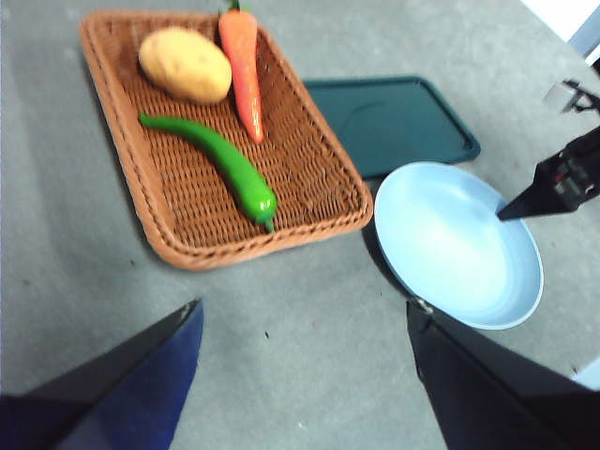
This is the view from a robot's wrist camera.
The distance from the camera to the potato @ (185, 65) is 40.3 centimeters.
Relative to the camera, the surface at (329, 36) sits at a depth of 63.7 centimeters.
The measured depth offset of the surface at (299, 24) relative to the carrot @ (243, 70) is 19.1 centimeters.
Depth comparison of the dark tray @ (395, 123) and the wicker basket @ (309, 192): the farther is the dark tray.
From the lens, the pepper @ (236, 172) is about 37.9 centimeters away.
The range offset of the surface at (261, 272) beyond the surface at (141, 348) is 28.2 centimeters.
